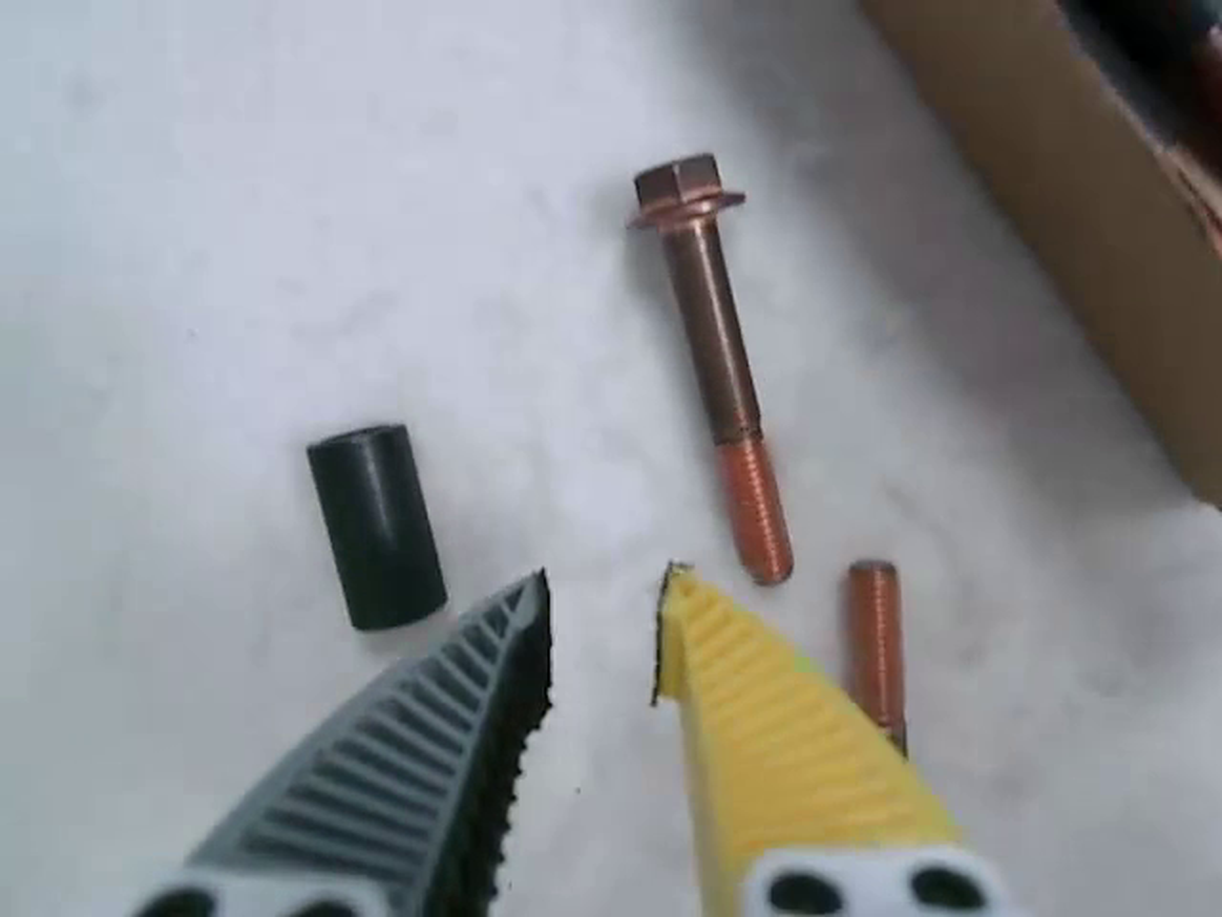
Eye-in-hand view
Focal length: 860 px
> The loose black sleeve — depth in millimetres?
153 mm
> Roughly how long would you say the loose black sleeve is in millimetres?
36 mm
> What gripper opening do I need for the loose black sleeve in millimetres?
18 mm
